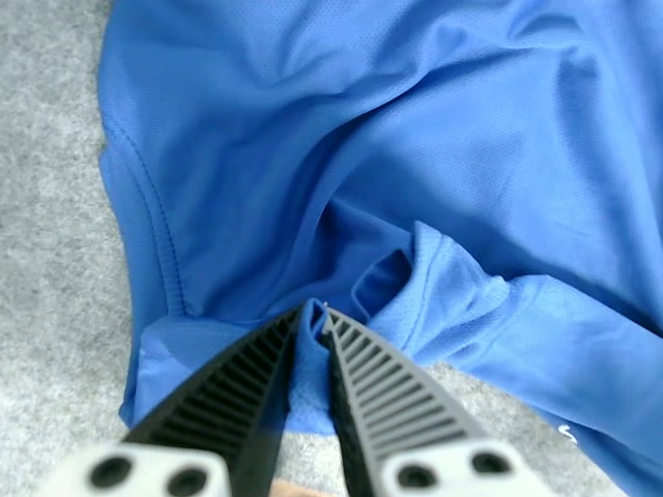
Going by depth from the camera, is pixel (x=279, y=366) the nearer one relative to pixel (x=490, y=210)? yep
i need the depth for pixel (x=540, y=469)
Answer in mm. 241
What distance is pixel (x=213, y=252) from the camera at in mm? 199
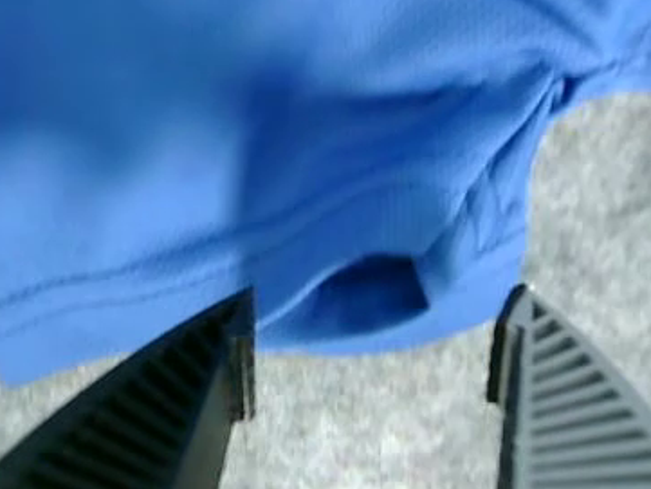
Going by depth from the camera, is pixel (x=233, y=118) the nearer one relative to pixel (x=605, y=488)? nope
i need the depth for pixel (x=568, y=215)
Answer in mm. 164
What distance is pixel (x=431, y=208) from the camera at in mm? 145
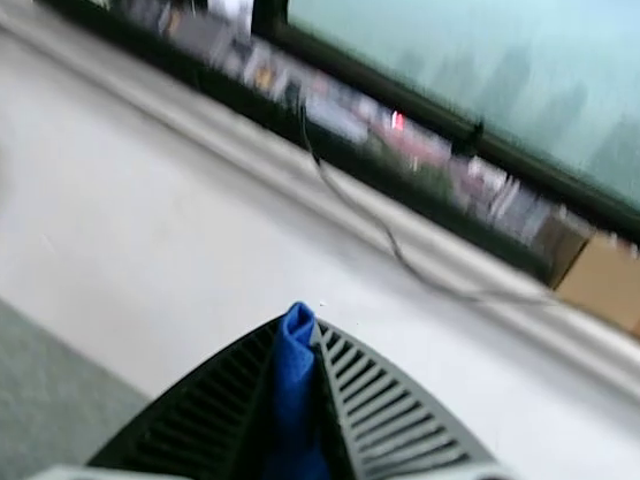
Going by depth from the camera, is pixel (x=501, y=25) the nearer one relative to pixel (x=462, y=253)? nope
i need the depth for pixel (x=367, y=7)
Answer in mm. 601
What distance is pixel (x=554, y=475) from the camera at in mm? 410
